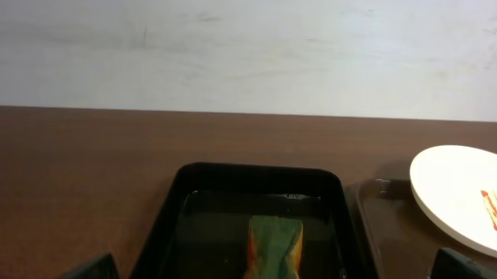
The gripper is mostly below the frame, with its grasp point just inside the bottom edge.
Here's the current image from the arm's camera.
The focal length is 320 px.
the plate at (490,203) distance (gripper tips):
15.9in
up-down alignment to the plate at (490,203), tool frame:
down: 6.2in
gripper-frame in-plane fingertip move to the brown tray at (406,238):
right: 5.6in, down: 6.5in
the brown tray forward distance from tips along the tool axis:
8.1in
